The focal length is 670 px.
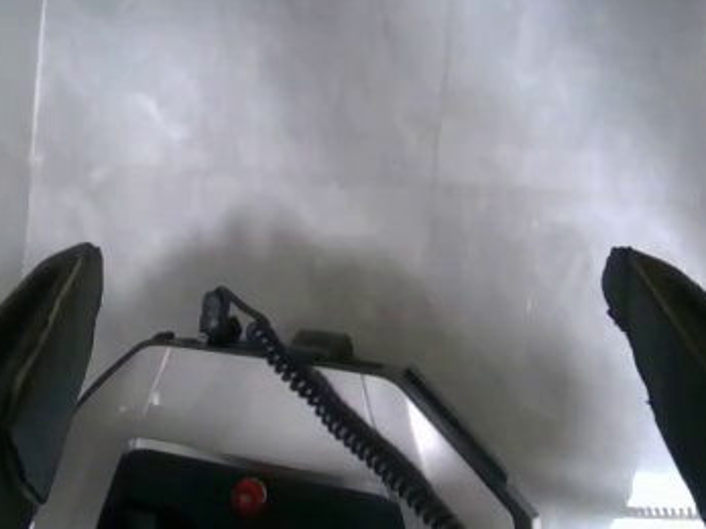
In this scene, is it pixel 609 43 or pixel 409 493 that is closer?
pixel 409 493

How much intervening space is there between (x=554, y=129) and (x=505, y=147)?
0.052m

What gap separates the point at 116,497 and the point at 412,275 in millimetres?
387

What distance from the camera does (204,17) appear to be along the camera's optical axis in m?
0.830

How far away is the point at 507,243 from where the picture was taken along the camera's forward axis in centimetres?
73.6

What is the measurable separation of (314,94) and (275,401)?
0.403 meters

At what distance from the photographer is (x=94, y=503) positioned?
572mm

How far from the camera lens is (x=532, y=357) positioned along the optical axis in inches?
28.68

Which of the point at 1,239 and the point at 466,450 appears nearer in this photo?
the point at 466,450

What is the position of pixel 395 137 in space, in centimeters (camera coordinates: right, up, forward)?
(4.7, 14.5, 76.8)

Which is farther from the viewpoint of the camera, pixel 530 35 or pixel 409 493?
pixel 530 35

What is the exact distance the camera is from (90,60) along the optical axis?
87.2cm

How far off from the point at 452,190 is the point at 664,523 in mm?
410

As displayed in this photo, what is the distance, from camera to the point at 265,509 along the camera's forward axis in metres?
0.543

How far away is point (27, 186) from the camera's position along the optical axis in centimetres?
89.9

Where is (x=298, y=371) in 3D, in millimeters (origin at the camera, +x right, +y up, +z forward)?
(-45, -87, 536)

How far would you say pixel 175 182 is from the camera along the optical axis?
2.762 ft

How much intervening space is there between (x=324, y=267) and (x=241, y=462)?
0.298 metres

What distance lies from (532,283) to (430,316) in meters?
0.115

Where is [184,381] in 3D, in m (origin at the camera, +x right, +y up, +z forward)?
(-0.147, -0.101, 0.564)

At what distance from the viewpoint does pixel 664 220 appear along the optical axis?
694 mm
